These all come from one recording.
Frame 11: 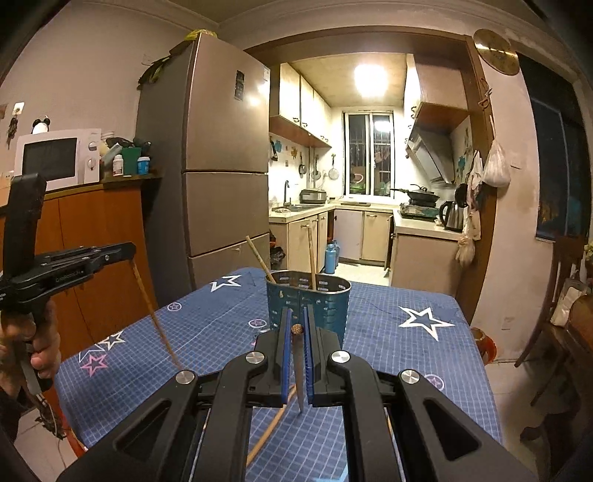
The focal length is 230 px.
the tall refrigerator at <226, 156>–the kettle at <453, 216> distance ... 147 centimetres
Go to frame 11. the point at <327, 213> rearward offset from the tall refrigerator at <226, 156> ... 191 centimetres
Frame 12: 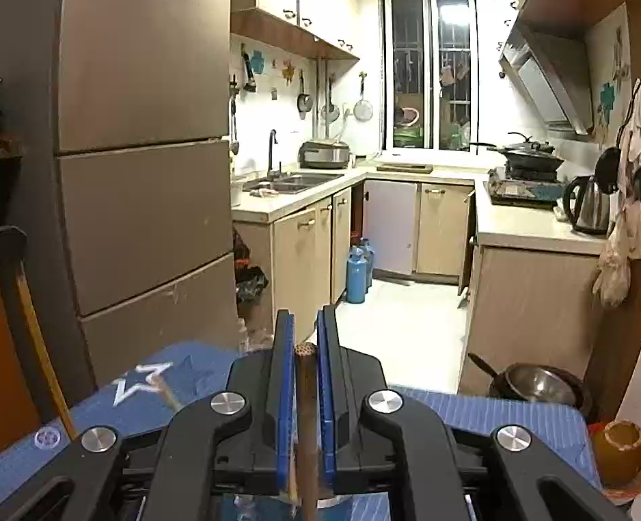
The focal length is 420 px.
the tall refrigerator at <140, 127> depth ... 85 centimetres
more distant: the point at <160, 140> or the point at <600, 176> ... the point at <600, 176>
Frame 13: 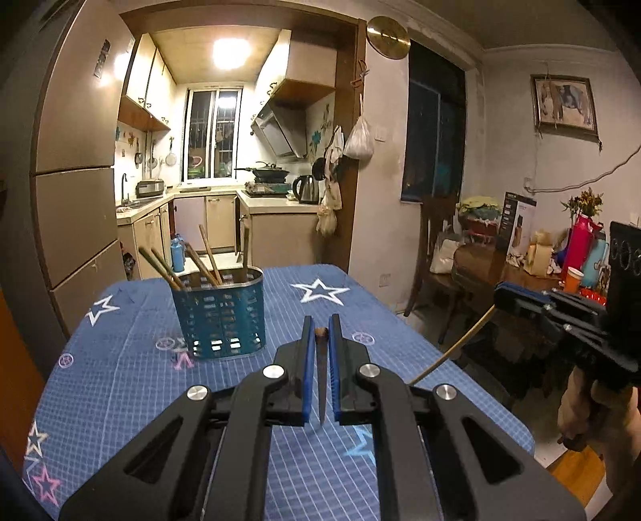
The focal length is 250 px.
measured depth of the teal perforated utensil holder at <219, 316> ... 35 centimetres
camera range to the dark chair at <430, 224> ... 169 centimetres
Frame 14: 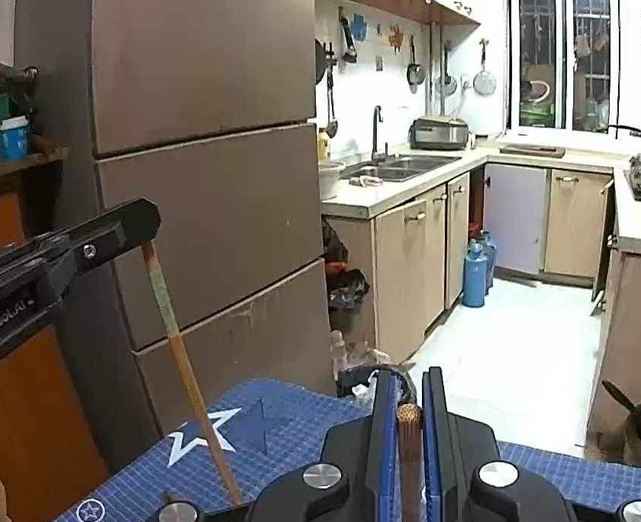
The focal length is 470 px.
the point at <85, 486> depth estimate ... 98 centimetres
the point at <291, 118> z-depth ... 102 centimetres
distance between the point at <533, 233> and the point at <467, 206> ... 55 centimetres
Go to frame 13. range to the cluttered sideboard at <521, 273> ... 85 centimetres
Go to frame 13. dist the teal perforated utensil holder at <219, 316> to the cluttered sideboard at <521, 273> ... 118 centimetres
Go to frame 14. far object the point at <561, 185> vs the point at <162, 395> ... the point at <561, 185>
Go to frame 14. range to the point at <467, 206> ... 240 centimetres
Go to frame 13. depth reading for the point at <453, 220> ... 181 centimetres
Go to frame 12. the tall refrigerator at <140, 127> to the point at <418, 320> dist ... 203 centimetres
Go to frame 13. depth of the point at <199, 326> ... 34 centimetres
